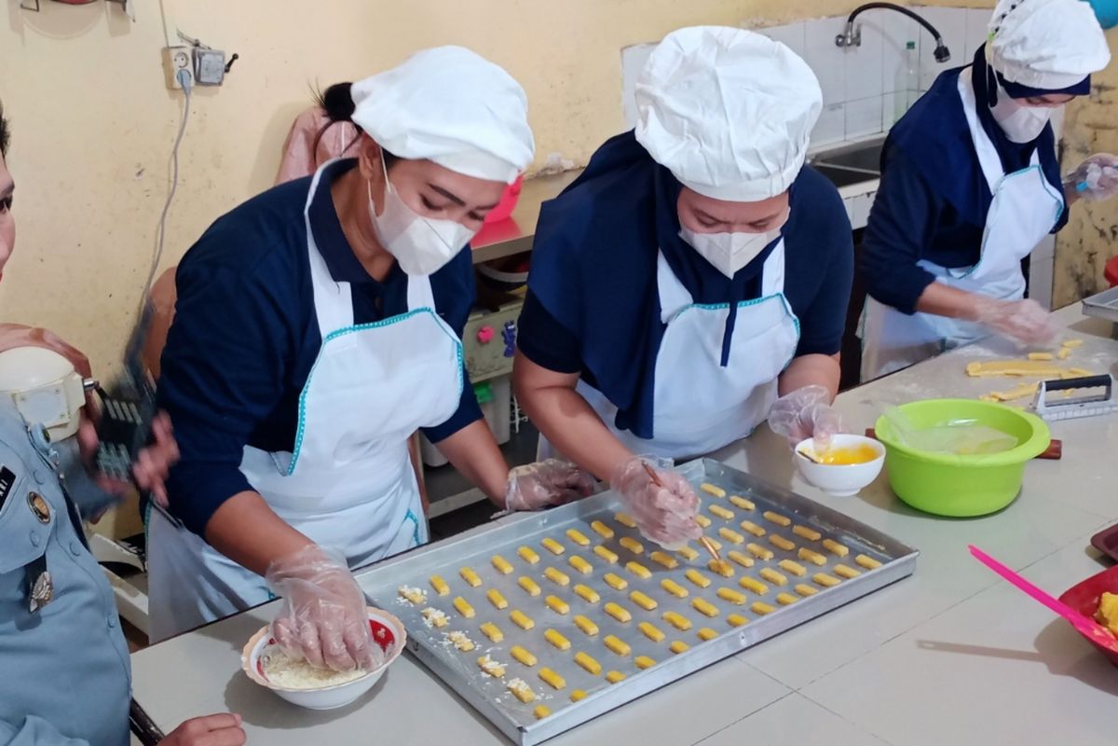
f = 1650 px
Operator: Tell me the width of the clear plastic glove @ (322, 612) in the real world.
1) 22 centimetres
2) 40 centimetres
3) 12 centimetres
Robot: 3)
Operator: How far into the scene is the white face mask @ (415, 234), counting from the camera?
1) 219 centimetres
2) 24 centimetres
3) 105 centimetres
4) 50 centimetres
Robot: 1)
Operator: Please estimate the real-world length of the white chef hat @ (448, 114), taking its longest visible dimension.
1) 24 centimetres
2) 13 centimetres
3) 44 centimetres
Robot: 1)
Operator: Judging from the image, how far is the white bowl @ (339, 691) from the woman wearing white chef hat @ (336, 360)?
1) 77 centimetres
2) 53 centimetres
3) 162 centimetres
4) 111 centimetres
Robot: 2)
